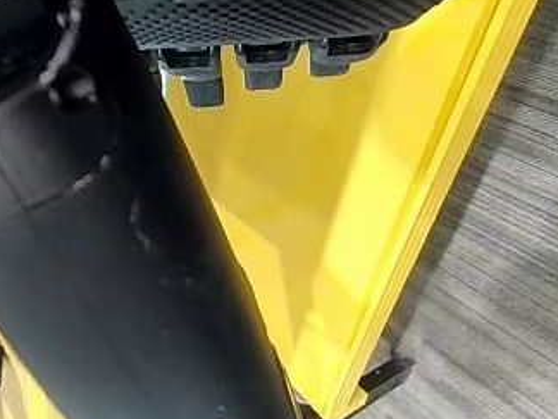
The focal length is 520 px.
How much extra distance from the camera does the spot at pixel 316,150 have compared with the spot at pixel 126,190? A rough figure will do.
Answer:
19 in
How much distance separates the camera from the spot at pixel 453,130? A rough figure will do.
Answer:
18 in
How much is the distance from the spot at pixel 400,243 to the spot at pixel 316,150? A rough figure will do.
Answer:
5 in
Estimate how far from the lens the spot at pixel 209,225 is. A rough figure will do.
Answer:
3 in
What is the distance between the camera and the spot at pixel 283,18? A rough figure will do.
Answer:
3 in
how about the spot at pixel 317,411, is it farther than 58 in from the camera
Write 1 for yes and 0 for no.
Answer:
0
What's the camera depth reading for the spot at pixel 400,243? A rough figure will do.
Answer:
20 in
